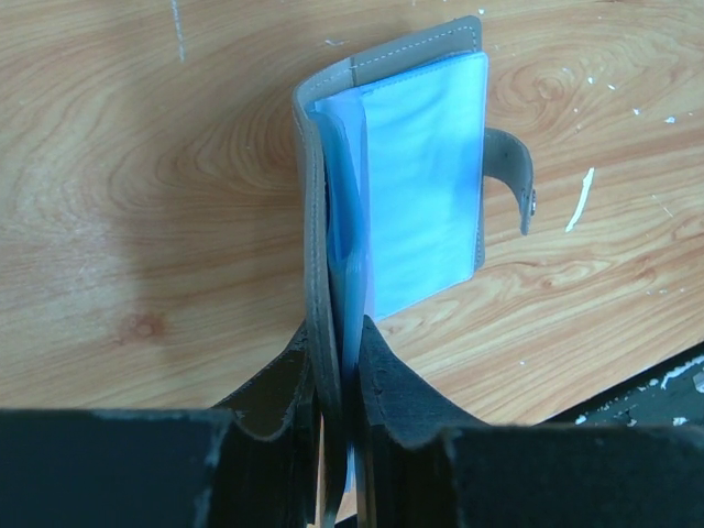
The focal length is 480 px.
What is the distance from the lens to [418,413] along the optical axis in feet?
0.248

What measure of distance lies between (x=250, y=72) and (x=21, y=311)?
0.112 m

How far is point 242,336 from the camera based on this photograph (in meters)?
0.183

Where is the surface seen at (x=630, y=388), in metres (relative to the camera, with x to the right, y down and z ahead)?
(0.163, 0.073, 0.277)

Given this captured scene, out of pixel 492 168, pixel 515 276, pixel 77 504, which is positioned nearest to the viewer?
pixel 77 504

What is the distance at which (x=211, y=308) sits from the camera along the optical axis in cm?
17.6

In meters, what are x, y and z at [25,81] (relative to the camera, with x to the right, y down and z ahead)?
(-0.101, -0.056, 0.144)

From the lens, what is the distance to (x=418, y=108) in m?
0.154

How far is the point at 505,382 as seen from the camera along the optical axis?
0.237 meters

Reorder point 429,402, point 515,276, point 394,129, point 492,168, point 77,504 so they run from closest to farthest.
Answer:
1. point 77,504
2. point 429,402
3. point 394,129
4. point 492,168
5. point 515,276

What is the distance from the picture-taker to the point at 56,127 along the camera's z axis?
5.85 inches

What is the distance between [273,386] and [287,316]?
10.1cm

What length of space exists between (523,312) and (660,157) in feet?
0.377

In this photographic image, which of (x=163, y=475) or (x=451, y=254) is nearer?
(x=163, y=475)

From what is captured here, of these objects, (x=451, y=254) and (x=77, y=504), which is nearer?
(x=77, y=504)

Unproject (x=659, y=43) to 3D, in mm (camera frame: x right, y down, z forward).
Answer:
(154, -111, 240)

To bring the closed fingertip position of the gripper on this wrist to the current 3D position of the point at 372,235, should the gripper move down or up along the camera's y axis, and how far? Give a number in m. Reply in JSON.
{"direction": "up", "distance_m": 0.029}

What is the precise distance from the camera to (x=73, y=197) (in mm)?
153

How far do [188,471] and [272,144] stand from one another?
0.514ft

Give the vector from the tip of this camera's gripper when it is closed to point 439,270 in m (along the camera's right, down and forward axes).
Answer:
(0.039, -0.016, 0.041)

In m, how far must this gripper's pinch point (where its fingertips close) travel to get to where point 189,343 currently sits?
0.063

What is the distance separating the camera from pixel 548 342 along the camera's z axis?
244mm

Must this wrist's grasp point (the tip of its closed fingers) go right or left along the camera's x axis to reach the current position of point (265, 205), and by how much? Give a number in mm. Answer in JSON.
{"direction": "left", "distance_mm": 28}

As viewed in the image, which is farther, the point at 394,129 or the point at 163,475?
the point at 394,129

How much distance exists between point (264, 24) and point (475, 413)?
7.63 inches

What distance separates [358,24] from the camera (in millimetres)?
180

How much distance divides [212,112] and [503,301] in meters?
0.154
